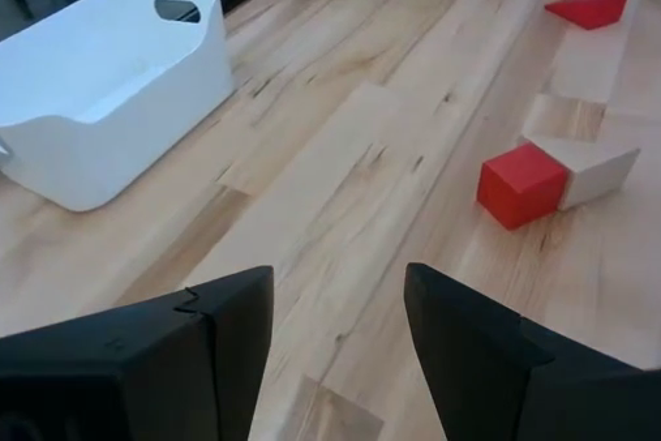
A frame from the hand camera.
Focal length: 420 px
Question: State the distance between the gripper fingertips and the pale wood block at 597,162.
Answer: 18.5 centimeters

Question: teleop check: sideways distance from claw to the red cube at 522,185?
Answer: Right by 10.3 centimeters

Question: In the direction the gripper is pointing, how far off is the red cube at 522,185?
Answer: 11.0 centimeters

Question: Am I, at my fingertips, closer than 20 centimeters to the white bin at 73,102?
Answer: No

